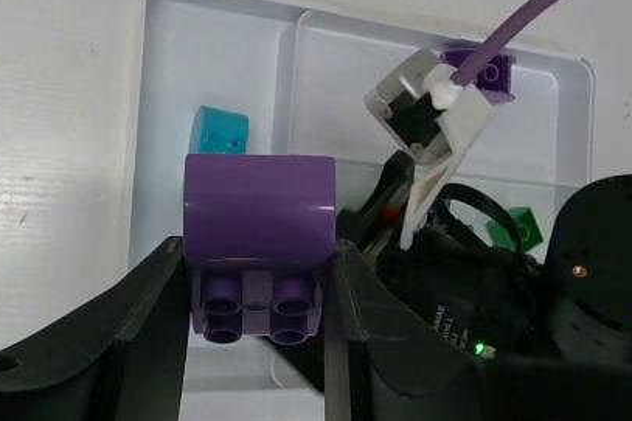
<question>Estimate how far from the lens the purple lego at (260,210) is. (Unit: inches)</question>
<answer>4.9 inches</answer>
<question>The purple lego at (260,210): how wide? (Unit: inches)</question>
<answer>1.2 inches</answer>
